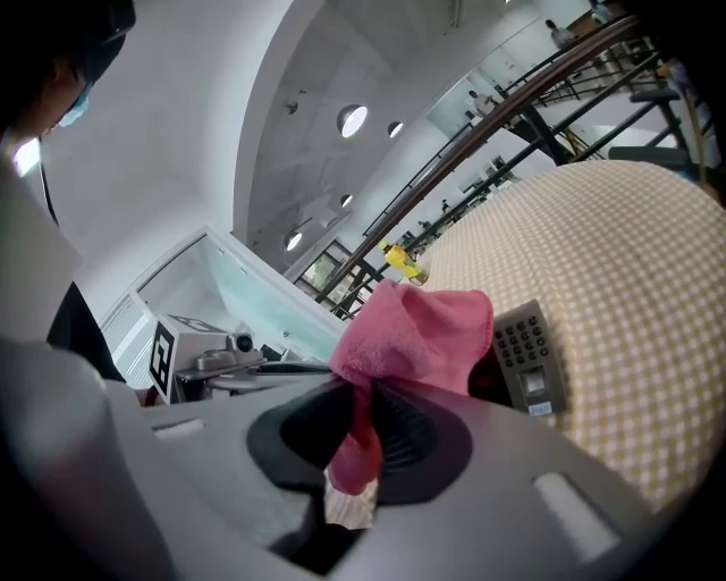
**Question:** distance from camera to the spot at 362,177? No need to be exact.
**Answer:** Approximately 6.47 meters.

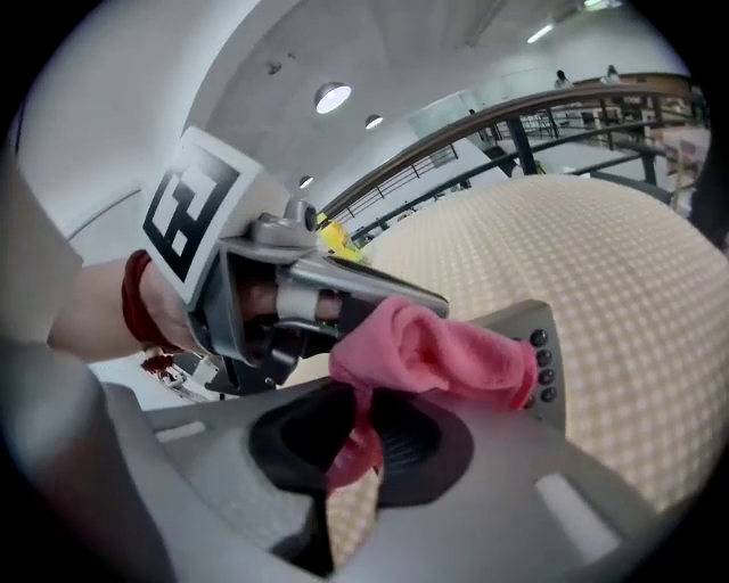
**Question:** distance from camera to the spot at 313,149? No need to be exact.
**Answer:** Approximately 4.87 meters.

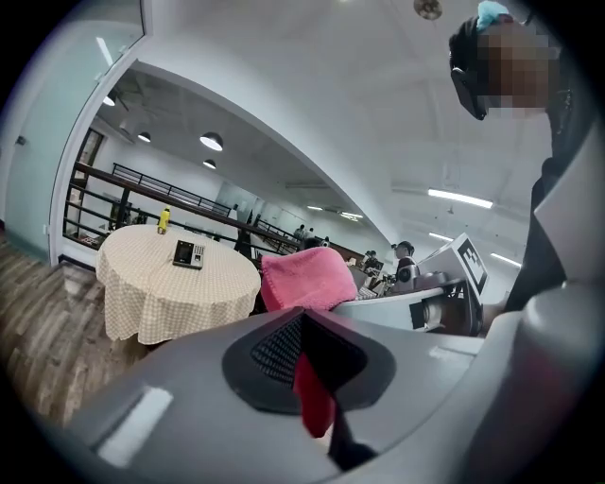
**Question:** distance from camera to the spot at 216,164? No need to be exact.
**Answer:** Approximately 6.09 meters.

